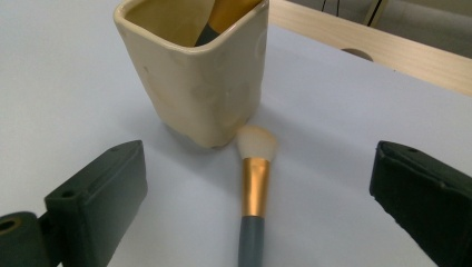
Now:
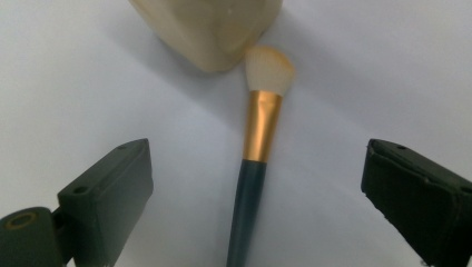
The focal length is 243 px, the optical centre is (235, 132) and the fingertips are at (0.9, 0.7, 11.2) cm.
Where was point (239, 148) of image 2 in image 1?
[238, 210]
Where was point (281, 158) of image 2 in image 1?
[276, 216]
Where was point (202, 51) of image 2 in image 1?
[204, 126]
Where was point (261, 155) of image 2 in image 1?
[258, 210]
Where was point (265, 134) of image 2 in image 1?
[260, 192]
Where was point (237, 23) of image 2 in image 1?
[231, 105]
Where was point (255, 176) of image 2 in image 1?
[256, 228]
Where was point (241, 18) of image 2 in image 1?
[234, 101]
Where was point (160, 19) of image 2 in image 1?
[175, 102]
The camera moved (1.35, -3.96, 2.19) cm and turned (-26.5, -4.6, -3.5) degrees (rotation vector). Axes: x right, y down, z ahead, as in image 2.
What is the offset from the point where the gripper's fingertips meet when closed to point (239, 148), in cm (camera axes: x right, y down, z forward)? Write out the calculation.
In image 1: (238, 210)
Lens distortion: small
Without the rotation = (238, 210) rotated by (26.5, 4.6, 3.5) degrees = (256, 96)
Shift in y = 96 - 148 = -52 px
Pixels from centre = 96 - 132 = -36 px
Depth = (focal length · move down - pixels from centre · move ahead) / shift = (243 · (-3.96) - (-36) · 2.19) / (-52) = (-962.28 - (-78.84)) / (-52) = -883.44 / (-52) = 17.0 cm
Right of the camera = (x - centre x) · depth / focal length = (239 - 235) · 17.0 / 243 = 0.3 cm
Down from the camera = (y - centre y) · depth / focal length = (148 - 132) · 17.0 / 243 = 1.1 cm
Offset = (right, down, depth) - fingertips = (0.3, 1.1, 17.0) - (0.9, 0.7, 11.2) = (-0.6, 0.4, 5.8) cm
Between the fingers? no
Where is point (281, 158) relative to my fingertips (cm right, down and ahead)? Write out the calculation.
In image 1: (276, 216)
Lens distortion: small
Without the rotation = (276, 216) rotated by (26.5, 4.6, 3.5) degrees = (292, 104)
Shift in y = 104 - 158 = -54 px
Pixels from centre = 104 - 132 = -28 px
Depth = (focal length · move down - pixels from centre · move ahead) / shift = (243 · (-3.96) - (-28) · 2.19) / (-54) = (-962.28 - (-61.32)) / (-54) = -900.96 / (-54) = 16.7 cm
Right of the camera = (x - centre x) · depth / focal length = (281 - 235) · 16.7 / 243 = 3.2 cm
Down from the camera = (y - centre y) · depth / focal length = (158 - 132) · 16.7 / 243 = 1.8 cm
Offset = (right, down, depth) - fingertips = (3.2, 1.8, 16.7) - (0.9, 0.7, 11.2) = (2.3, 1.1, 5.5) cm
Between the fingers? no
